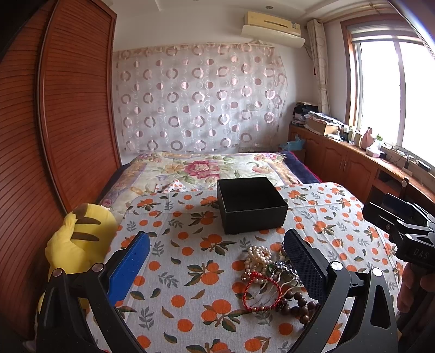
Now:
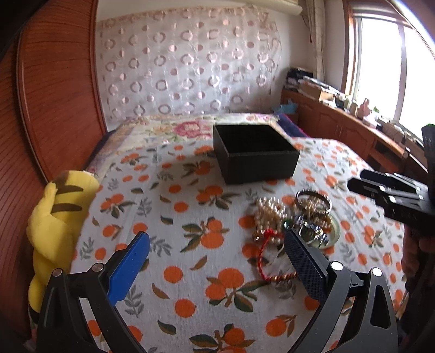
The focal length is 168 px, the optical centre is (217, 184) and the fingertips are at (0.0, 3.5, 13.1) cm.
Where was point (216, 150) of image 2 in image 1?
[219, 202]
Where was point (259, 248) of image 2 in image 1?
[245, 286]
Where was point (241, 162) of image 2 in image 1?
[237, 216]
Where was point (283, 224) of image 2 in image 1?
[267, 267]
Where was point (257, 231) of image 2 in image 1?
[245, 273]
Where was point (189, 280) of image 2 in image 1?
[190, 306]
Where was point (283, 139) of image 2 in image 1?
[277, 192]
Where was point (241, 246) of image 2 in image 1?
[231, 284]
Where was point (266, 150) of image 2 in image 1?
[259, 206]
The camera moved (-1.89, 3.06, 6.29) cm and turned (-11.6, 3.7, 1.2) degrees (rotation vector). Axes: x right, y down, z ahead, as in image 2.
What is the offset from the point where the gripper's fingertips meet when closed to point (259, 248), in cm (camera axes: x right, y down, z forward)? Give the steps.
Match in image 1: (245, 286)
Lens distortion: too large to triangulate
Estimated depth ≈ 18.7 cm
Right of the camera ≈ 5.0 cm
Down from the camera ≈ 7.7 cm
Offset = (right, down, depth) − fingertips = (5.0, 7.7, 18.7) − (0.0, 3.5, 13.1) = (5.0, 4.2, 5.6) cm
Between the fingers? no
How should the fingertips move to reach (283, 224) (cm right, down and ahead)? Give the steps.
Match in image 1: (267, 267)
Lens distortion: too large to triangulate
Estimated depth ≈ 20.4 cm
Right of the camera ≈ 8.7 cm
Down from the camera ≈ 5.2 cm
Offset = (right, down, depth) − fingertips = (8.7, 5.2, 20.4) − (0.0, 3.5, 13.1) = (8.7, 1.7, 7.3) cm
Between the fingers? no
